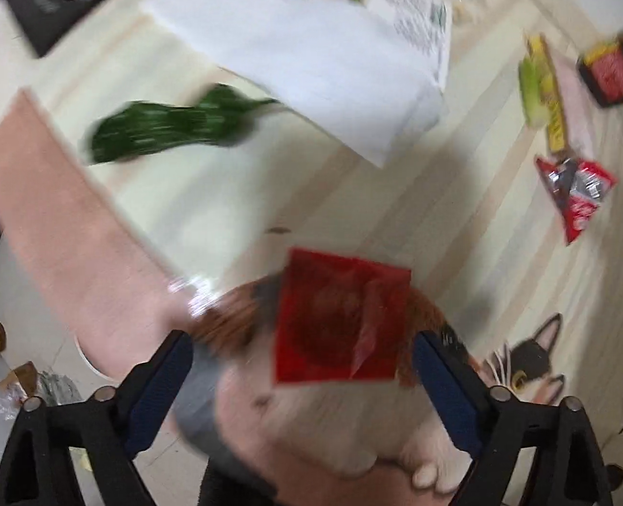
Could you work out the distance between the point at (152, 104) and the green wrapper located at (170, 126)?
0.7 inches.

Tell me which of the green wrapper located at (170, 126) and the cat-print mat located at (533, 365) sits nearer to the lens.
The green wrapper.

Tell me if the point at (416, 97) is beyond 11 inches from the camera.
No.

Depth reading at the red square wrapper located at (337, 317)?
6.2 inches.

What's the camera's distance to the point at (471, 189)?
6.8 inches.

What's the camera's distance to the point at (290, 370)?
6.1 inches.

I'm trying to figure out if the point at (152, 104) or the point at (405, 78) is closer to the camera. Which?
The point at (152, 104).

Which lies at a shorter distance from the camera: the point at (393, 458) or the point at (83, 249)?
The point at (83, 249).

